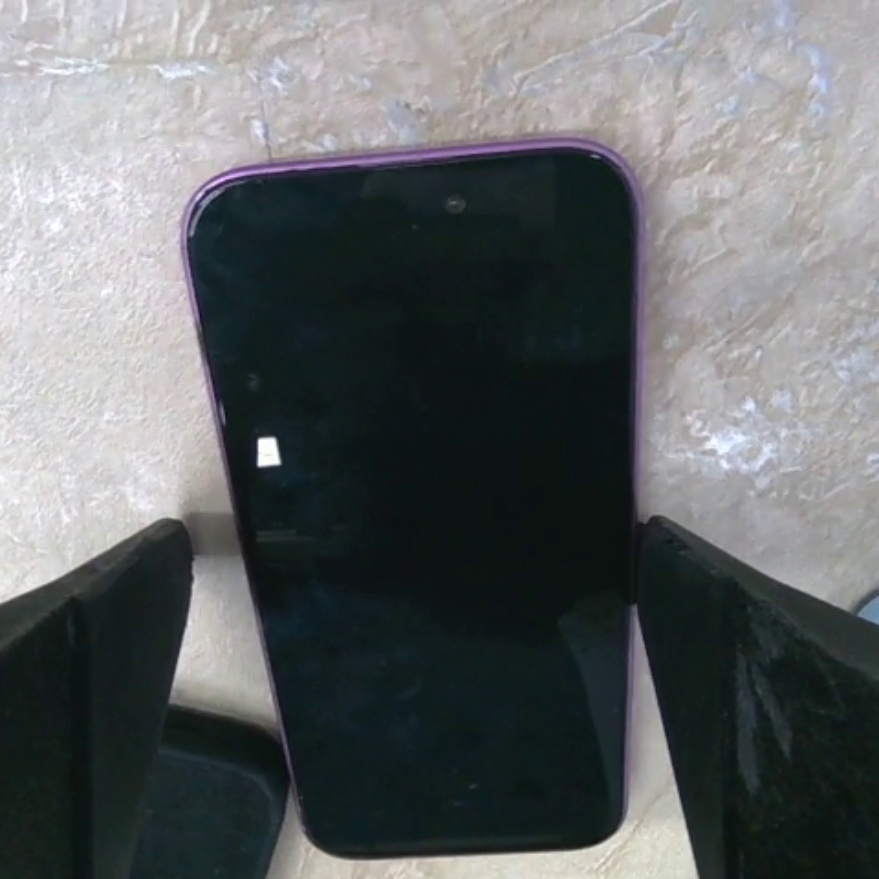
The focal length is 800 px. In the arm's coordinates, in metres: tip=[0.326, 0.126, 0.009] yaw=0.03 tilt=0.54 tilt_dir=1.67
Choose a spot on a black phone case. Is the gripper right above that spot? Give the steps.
Black phone case: at (218, 770)
Going straight down, the gripper lands at: (411, 533)
Offset right in the image: about -0.041 m
Offset up in the image: about -0.056 m
Image right, in the arm's axes = (cos(yaw), sin(yaw)) = (cos(0.03), sin(0.03)) = (1.000, 0.030)
Image up, in the arm's axes = (-sin(yaw), cos(yaw)) = (-0.030, 1.000)
Move = offset right * image right + offset up * image up = -0.041 * (1.000, 0.030) + (-0.056) * (-0.030, 1.000) = (-0.039, -0.057) m
Goal = tip + move = (0.326, 0.126) + (-0.039, -0.057) = (0.287, 0.069) m
Length of the move = sqrt((-0.039)^2 + (-0.057)^2) = 0.069 m
Lined up (within 0.02 m)? 0.069 >= 0.02, so no
